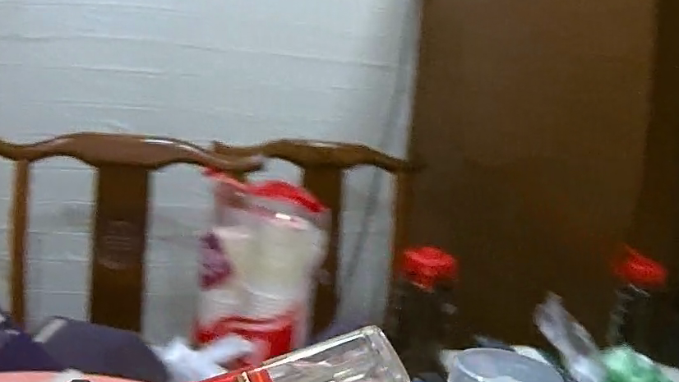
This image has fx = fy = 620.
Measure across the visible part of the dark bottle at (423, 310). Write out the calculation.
True size ≈ 6.7 cm
Edges: (394, 308), (454, 313)
Size in pixels = √((454 - 394)² + (313 - 308)²) = 60 px
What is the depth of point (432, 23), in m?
1.507
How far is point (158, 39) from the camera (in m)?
1.383
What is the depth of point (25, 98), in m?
1.355
